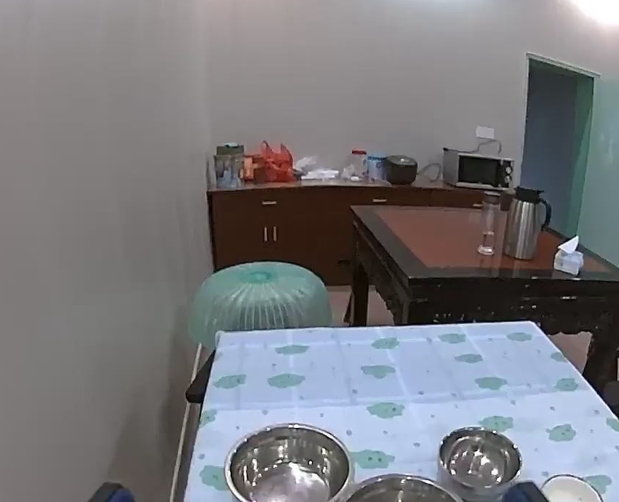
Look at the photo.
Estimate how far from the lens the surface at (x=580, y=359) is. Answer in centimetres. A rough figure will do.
approximately 223 centimetres
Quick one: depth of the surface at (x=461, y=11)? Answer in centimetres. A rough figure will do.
approximately 316 centimetres
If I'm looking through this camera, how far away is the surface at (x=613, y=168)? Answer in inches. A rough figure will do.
approximately 129 inches
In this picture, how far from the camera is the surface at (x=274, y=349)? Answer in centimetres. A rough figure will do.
approximately 94 centimetres
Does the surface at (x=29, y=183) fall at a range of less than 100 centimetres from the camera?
yes
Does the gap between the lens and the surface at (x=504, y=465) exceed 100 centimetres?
no
